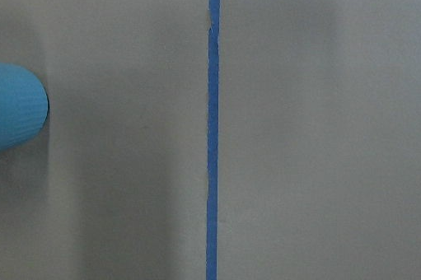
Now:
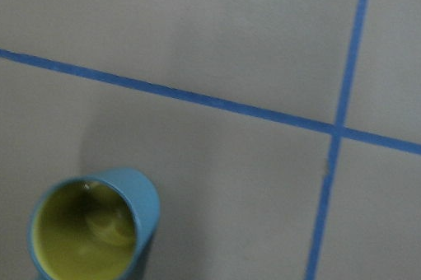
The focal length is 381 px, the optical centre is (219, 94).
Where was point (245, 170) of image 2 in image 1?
[128, 41]
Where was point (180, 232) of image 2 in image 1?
[75, 117]
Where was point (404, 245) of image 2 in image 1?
[302, 79]
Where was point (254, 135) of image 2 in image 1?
[128, 3]
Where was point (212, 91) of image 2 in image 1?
out of view
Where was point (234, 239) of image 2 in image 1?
[131, 111]
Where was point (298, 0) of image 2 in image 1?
out of view
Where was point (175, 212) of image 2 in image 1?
[67, 99]
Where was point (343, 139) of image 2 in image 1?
out of view
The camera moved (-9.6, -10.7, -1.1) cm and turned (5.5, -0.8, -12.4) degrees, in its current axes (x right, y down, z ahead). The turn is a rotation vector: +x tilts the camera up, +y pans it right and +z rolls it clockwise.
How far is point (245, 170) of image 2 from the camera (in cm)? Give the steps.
Same point in image 1: (128, 41)
Lens distortion: small
With the camera's turn undone = (128, 41) rotated by (-5.5, 0.8, 12.4) degrees = (144, 60)
Parallax in y = 60 − 170 = -110 px
Pixels from centre = 60 − 94 = -34 px
Depth = (focal length × move down − pixels from centre × move ahead) / parallax = (381 × (-10.7) − (-34) × (-1.1)) / (-110) = (-4076.7 − 37.4) / (-110) = -4114.1 / (-110) = 37.4 cm
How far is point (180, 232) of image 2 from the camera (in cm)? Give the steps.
Same point in image 1: (75, 117)
Lens distortion: small
With the camera's turn undone = (75, 117) rotated by (-5.5, 0.8, 12.4) degrees = (75, 122)
Parallax in y = 122 − 232 = -110 px
Pixels from centre = 122 − 94 = 28 px
Depth = (focal length × move down − pixels from centre × move ahead) / parallax = (381 × (-10.7) − 28 × (-1.1)) / (-110) = (-4076.7 − (-30.8)) / (-110) = -4045.9 / (-110) = 36.8 cm
